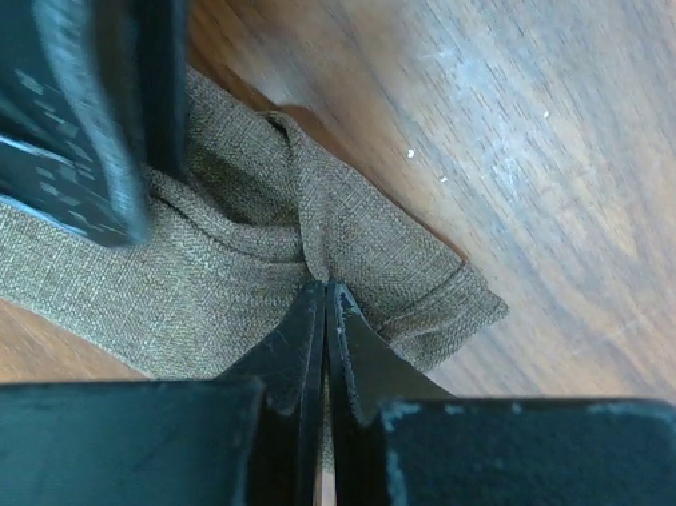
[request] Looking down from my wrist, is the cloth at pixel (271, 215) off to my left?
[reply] yes
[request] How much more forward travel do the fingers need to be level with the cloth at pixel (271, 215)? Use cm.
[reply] 1.6
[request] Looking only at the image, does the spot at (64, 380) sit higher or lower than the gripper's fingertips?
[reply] lower
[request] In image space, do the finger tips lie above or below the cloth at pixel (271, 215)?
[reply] below
